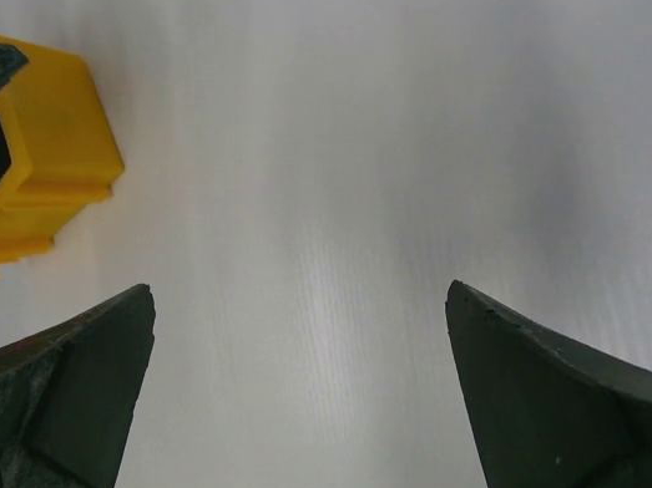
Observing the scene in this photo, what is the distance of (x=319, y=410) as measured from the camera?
27.5 cm

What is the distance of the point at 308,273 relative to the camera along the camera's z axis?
0.272m

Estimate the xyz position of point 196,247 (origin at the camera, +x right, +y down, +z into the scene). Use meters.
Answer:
(-0.084, 0.002, 0.315)

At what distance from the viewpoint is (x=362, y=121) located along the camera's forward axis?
0.249 m

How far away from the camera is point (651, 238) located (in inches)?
7.49

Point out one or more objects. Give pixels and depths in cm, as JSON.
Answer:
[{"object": "orange tray", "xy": [34, 163], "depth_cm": 28.2}]

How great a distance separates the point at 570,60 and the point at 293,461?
0.250 meters

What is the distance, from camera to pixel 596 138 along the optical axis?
197 mm

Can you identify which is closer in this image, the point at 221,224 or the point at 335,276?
the point at 335,276

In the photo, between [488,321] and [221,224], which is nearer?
[488,321]

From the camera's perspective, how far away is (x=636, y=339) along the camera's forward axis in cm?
19.5

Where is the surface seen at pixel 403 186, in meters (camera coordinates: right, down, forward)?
(0.038, -0.029, 0.240)

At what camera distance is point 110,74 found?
34.9 cm

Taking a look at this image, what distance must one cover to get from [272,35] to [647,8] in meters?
0.179

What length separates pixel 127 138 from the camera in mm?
343

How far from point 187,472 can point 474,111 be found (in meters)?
0.292

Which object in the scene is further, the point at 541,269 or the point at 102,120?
the point at 102,120

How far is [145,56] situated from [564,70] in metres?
0.264
